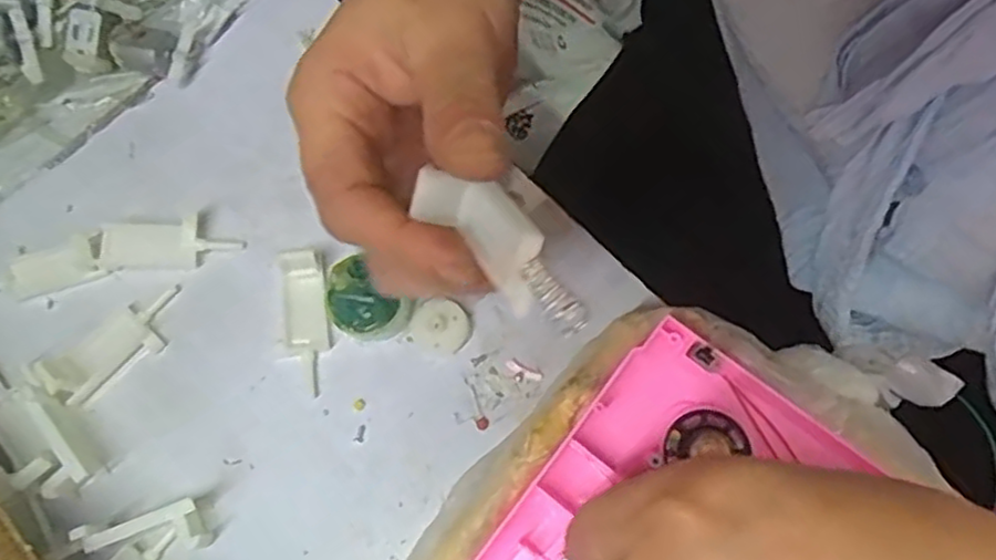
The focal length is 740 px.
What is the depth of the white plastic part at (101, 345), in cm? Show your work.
Opposite edges: (31, 379), (181, 288)
True size ≈ 7.1 cm
Size in the image = √((181 - 31)² + (379 - 288)²) = 175 px
Depth = focal length × true size / size in the image = 740 × 7.1 / 175 = 30.0 cm
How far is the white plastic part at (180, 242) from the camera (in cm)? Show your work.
Opposite edges: (96, 261), (244, 243)
True size ≈ 6.3 cm
Size in the image = √((244 - 96)² + (261 - 243)²) = 149 px
Depth = focal length × true size / size in the image = 740 × 6.3 / 149 = 31.3 cm
